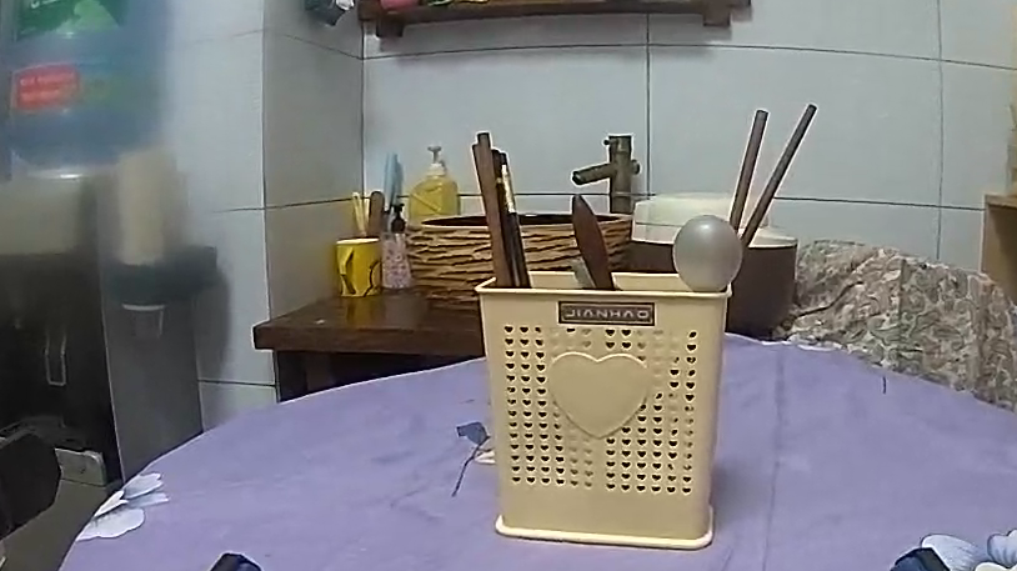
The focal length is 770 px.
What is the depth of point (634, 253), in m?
1.072
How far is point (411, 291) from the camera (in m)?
1.403
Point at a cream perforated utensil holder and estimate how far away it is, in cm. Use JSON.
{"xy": [606, 386], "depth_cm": 42.8}
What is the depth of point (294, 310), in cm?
128.3
